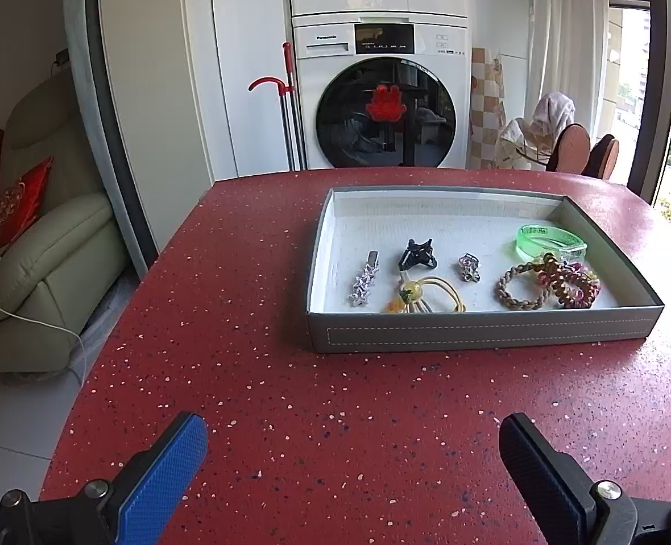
Let me know the depth of the surface at column 508, row 460.
Answer:
~8.5 centimeters
From where the camera sits, does the surface at column 198, row 536 lie nearer than the surface at column 637, row 342?
Answer:
Yes
Tell me by how much the surface at column 180, row 214 is farther from the camera than the surface at column 637, row 378.
Answer:
~83.0 centimeters
